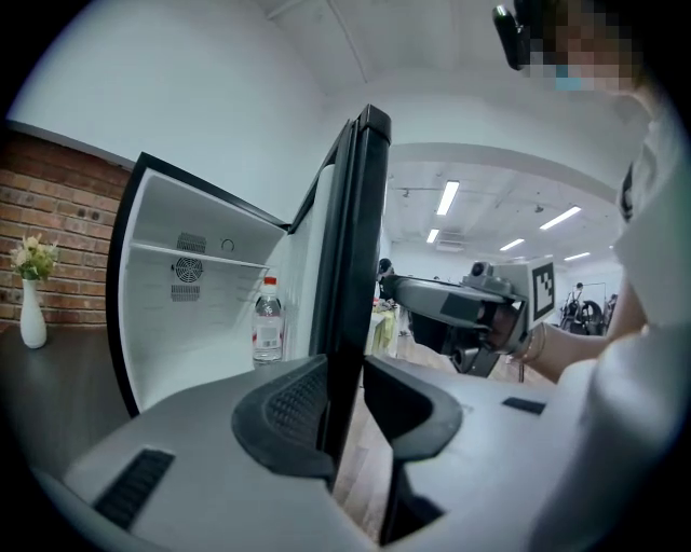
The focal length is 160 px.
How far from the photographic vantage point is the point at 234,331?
53.3 cm

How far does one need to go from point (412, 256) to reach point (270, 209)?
5.135 meters

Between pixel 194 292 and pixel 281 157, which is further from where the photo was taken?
pixel 281 157

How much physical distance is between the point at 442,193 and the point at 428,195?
317 millimetres

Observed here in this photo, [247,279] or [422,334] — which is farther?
[247,279]

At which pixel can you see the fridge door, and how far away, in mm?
(362,268), 97 mm

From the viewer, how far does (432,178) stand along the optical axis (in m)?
2.651

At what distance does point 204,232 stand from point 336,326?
558mm

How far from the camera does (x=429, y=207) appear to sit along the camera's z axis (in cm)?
371.4

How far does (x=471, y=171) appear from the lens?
2199mm

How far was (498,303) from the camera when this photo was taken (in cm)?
12.4

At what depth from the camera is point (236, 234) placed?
0.510 meters

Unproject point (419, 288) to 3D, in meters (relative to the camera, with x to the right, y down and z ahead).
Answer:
(0.063, 0.012, 0.135)

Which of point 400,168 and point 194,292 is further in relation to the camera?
point 400,168

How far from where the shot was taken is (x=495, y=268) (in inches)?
6.39

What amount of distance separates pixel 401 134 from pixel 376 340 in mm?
1909

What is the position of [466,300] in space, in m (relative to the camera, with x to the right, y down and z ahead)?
(0.103, 0.022, 0.121)

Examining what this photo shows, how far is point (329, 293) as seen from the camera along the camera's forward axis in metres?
0.098

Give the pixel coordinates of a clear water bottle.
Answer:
(267, 323)
